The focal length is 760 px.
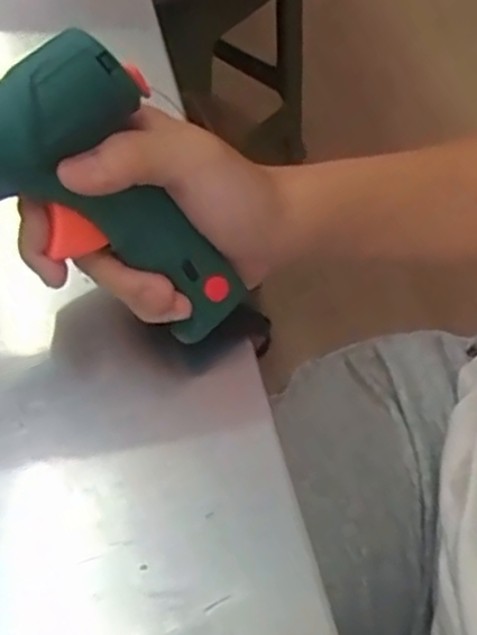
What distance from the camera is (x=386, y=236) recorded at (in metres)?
0.396

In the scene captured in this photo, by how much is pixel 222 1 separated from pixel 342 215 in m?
0.730

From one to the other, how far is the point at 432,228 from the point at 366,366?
14.3 centimetres

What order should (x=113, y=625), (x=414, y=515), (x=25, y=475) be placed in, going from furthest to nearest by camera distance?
(x=414, y=515)
(x=25, y=475)
(x=113, y=625)

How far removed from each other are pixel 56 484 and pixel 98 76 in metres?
0.174

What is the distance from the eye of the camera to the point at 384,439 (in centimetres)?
46.5

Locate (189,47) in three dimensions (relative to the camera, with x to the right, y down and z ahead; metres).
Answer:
(-0.067, -0.368, 1.023)

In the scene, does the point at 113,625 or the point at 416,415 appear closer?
the point at 113,625

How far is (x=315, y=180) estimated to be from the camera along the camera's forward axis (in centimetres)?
36.7

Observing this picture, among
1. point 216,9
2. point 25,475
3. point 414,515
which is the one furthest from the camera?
point 216,9

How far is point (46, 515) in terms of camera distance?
325 millimetres

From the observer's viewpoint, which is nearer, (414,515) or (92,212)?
(92,212)

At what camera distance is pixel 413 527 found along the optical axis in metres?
0.447

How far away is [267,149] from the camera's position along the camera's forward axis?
1275 mm

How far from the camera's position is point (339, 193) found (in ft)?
1.219

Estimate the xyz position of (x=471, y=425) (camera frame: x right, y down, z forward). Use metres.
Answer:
(0.132, 0.061, 0.442)

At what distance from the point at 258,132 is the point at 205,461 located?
3.157 feet

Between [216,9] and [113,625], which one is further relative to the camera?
[216,9]

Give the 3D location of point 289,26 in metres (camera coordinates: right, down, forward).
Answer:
(0.079, -0.453, 1.172)

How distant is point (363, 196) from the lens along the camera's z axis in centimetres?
37.6

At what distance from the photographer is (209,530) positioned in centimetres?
33.0

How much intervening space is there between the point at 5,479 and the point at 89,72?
17.6cm

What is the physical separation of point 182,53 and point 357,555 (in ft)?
2.562
